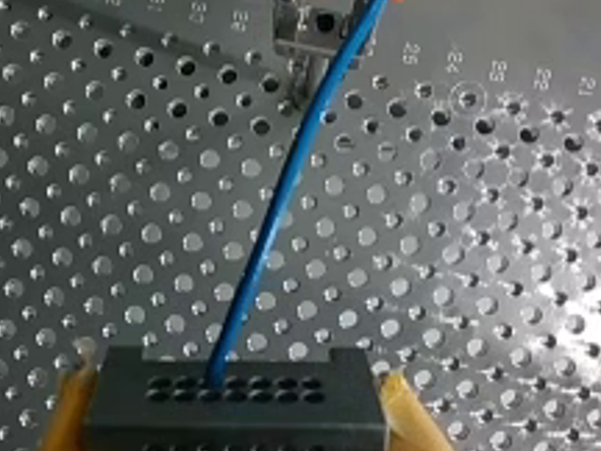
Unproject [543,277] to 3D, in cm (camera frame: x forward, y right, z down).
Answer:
(39.7, 11.1, 2.4)

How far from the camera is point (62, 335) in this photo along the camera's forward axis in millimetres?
391

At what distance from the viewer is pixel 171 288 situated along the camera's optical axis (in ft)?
1.289

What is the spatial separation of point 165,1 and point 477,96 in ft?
0.493

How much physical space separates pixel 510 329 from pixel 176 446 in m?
0.307

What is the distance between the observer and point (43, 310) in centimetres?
39.1

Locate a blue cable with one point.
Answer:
(296, 171)

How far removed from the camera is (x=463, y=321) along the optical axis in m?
0.398

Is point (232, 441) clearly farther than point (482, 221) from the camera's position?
No

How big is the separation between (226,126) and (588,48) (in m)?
0.167

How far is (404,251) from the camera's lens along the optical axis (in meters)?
0.398

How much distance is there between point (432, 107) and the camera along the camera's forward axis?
0.397m

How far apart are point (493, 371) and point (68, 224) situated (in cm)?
21.2

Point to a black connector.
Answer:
(237,402)

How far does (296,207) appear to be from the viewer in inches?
15.54

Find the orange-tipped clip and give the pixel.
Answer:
(307, 9)

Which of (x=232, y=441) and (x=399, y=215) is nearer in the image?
(x=232, y=441)

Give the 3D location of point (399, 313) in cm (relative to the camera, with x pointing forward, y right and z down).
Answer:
(39.5, 4.6, 4.1)

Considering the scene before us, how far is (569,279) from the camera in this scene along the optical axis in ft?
1.305
